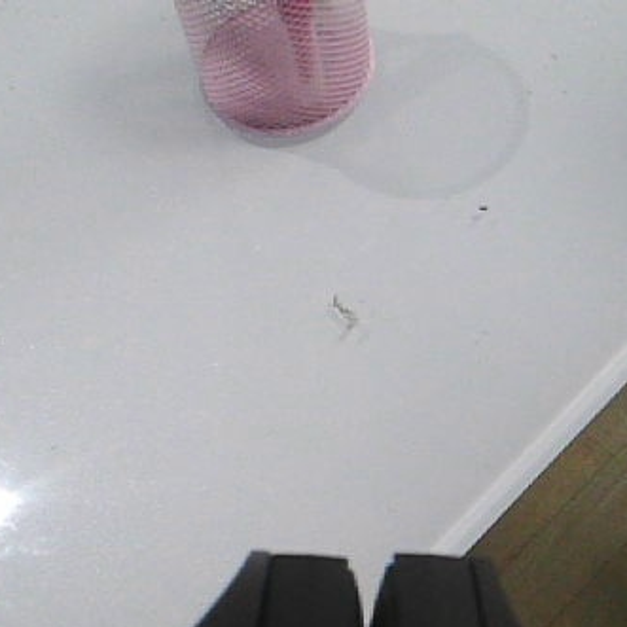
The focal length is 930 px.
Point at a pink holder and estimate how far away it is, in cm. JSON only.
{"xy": [283, 65], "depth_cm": 37.8}
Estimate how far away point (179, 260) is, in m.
0.39
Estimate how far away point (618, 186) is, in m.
0.39
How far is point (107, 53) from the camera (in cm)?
44.3
